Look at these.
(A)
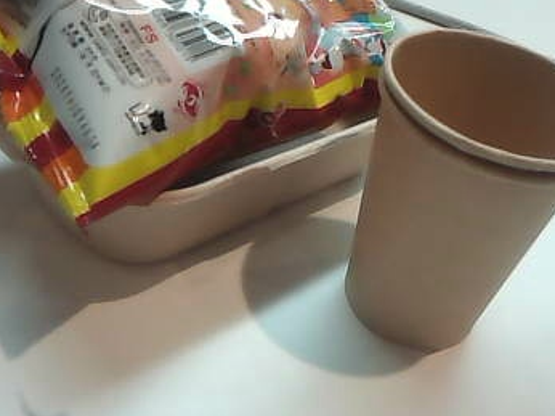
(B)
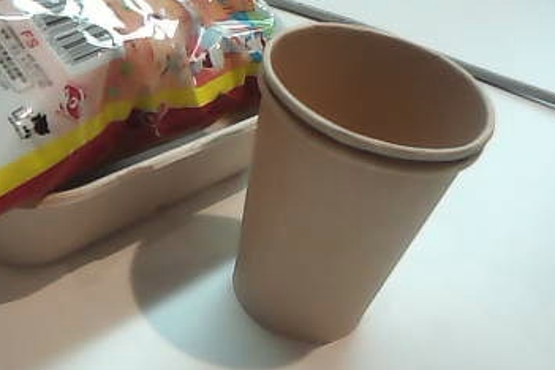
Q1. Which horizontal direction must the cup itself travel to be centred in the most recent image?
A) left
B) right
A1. A

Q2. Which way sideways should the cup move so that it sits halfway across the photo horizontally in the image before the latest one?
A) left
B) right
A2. A

